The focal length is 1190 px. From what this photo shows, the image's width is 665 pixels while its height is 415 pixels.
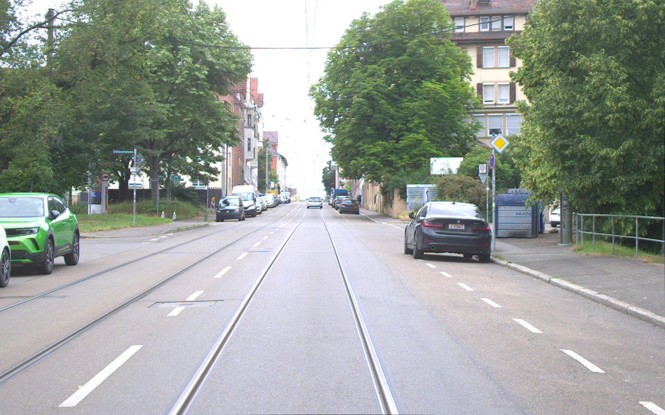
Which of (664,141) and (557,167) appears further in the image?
(557,167)

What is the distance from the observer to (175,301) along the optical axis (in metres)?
16.5

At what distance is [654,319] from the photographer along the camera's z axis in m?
15.4

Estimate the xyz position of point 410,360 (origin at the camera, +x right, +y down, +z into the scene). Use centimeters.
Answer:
(73, 142, 1077)

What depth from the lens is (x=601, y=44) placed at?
1078 inches

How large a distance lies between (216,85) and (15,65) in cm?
2602

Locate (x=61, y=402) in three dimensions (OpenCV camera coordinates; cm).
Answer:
(-195, 143, 861)

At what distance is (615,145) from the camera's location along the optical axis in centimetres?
2544

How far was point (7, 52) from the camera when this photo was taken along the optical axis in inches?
2033

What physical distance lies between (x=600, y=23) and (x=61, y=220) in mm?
12066

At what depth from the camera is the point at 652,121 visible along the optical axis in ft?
81.4

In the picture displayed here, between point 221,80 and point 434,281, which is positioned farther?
point 221,80

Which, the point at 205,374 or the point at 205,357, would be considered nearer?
the point at 205,374

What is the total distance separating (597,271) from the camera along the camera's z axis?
2271 centimetres

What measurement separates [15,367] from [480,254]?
1921 centimetres

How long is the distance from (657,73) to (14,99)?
31.1 meters

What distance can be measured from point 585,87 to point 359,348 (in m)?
16.0

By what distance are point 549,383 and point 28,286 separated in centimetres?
1186

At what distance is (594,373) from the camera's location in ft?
34.6

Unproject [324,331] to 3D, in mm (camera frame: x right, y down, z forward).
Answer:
(-68, 1381, 12840)

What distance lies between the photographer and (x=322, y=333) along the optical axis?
12.6 meters

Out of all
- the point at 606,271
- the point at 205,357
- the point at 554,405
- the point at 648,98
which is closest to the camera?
the point at 554,405

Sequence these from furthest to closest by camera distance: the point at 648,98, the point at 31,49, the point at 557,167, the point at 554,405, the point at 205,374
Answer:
the point at 31,49
the point at 557,167
the point at 648,98
the point at 205,374
the point at 554,405
